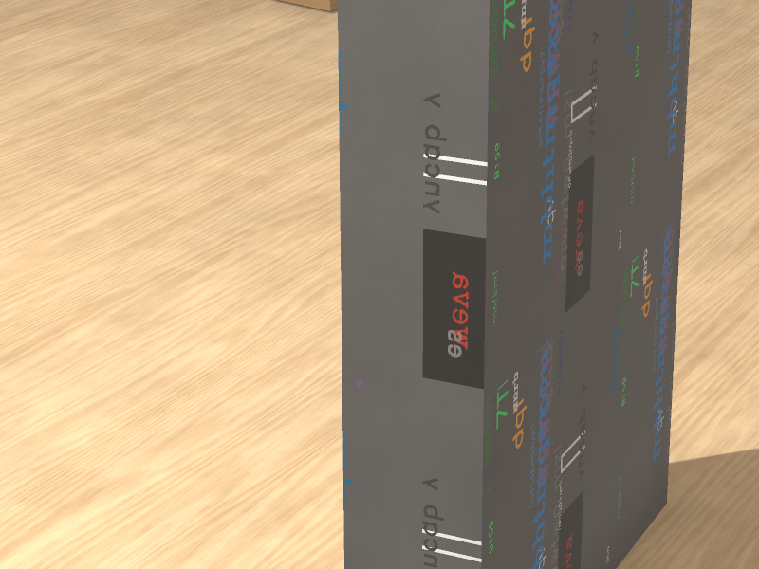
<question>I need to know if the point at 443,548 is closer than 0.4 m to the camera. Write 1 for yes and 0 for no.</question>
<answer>0</answer>
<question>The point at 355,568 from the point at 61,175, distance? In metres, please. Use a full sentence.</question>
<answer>Measured in 3D, the distance from the point at 355,568 to the point at 61,175 is 0.670 m.</answer>
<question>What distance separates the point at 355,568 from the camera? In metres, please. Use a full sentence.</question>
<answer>The camera sees the point at 355,568 at a depth of 0.744 m.</answer>
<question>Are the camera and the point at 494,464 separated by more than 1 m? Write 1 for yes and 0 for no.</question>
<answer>0</answer>
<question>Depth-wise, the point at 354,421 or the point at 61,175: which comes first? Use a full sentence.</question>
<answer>Out of the point at 354,421 and the point at 61,175, closest to the camera is the point at 354,421.</answer>
